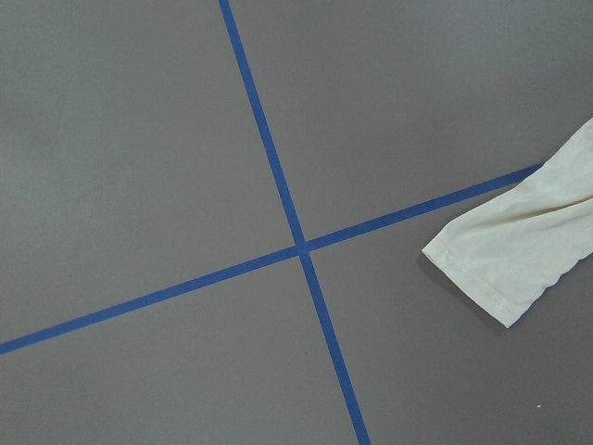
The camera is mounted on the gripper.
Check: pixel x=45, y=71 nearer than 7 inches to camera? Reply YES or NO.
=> NO
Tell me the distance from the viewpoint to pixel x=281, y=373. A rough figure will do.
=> 16 inches
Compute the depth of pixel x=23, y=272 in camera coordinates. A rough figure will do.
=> 17 inches
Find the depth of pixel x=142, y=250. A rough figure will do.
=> 17 inches
